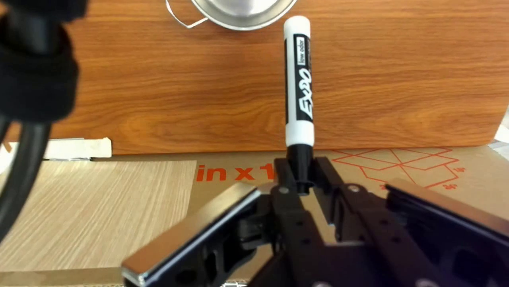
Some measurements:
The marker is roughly 16 mm across.
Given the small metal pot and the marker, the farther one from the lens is the small metal pot.
